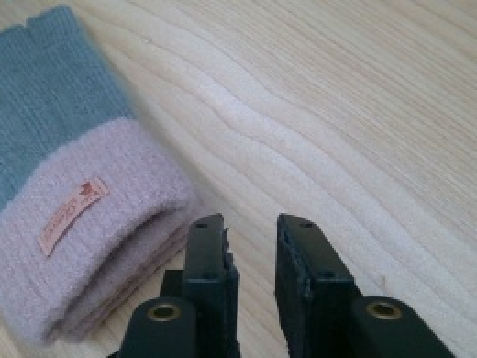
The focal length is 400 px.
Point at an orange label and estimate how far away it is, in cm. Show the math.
Pixel: (92, 190)
Opposite edges: (40, 245), (100, 182)
Span in the image = √((100 - 40)² + (245 - 182)²) = 87 px
Physical span ≈ 3.0 cm
Distance = focal length · physical span / span in the image = 400 · 3.0 / 87 = 13.8 cm
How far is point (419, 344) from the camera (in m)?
0.061
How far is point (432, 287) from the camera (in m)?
0.159
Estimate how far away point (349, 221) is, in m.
0.170
